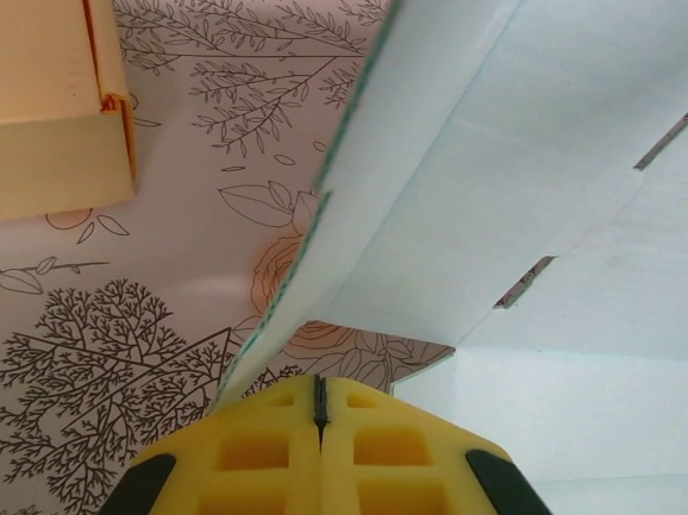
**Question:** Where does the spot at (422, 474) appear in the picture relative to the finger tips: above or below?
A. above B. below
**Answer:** B

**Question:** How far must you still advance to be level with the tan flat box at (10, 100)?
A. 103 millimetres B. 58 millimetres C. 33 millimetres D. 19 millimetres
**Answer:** C

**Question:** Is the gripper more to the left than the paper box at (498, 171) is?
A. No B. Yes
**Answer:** B

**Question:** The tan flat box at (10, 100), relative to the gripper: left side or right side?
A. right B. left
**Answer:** B

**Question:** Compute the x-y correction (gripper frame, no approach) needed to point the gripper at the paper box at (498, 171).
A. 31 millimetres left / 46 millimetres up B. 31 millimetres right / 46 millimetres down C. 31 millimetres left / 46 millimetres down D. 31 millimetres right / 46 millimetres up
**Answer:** D

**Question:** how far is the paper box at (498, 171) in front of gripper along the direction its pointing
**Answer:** 8 millimetres.

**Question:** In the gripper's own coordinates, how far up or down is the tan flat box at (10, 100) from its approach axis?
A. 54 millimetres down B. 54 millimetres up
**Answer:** B

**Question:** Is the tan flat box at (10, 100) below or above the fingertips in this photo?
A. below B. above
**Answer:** B

